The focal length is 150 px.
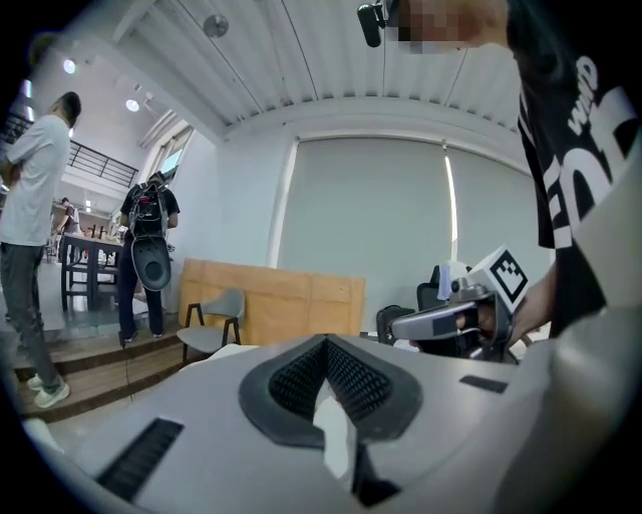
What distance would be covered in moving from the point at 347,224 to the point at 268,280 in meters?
0.865

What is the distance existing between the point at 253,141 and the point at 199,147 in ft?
4.398

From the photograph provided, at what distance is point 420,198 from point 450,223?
1.260 ft

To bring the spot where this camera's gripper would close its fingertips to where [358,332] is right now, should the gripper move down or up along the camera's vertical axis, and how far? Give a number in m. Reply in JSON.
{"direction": "down", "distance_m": 0.514}

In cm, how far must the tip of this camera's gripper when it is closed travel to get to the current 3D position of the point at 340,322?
107.1

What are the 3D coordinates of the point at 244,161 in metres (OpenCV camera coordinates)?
(-0.931, -1.142, 1.508)

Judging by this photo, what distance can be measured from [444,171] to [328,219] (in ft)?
4.503

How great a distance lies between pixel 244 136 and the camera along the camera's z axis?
5.198 ft

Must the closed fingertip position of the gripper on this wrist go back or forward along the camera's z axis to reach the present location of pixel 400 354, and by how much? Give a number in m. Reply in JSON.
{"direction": "back", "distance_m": 0.040}

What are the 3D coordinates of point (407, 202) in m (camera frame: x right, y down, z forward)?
(0.809, -0.518, 1.279)

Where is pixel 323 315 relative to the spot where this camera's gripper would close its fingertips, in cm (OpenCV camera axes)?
(0.0, 39.7, 99.8)

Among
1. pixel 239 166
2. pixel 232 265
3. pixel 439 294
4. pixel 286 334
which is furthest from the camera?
pixel 239 166

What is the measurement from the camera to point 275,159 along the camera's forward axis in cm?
141.4

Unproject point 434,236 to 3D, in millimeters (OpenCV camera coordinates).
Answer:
(1041, -189, 1208)

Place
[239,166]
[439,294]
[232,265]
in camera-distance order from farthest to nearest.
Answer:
[239,166]
[232,265]
[439,294]

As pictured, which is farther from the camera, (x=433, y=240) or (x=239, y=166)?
(x=239, y=166)

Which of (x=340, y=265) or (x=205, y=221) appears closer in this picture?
(x=340, y=265)

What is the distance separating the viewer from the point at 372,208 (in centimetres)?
133.9

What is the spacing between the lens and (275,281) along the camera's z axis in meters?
1.213

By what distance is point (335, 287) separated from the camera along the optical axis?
3.676 ft

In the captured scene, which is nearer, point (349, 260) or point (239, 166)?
point (349, 260)

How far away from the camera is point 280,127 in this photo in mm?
1472

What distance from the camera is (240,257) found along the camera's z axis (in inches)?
53.24

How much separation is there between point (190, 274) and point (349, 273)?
177.7cm

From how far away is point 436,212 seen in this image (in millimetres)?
1217

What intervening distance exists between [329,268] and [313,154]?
129.1cm

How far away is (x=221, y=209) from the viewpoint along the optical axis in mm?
1483
